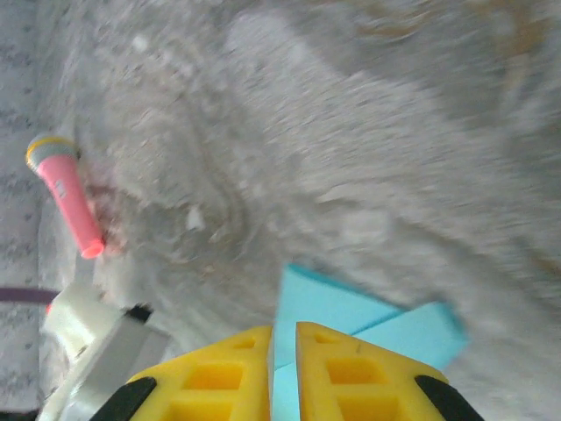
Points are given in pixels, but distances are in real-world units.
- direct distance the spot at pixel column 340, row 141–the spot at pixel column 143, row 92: 8.6 in
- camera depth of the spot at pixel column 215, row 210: 8.7 in
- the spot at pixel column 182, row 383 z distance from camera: 2.5 in
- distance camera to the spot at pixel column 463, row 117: 4.6 in
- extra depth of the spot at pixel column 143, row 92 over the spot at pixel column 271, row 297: 4.4 in
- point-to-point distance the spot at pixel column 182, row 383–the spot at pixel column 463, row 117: 4.6 in
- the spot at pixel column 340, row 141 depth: 6.0 in
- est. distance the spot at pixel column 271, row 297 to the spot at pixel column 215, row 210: 2.8 in
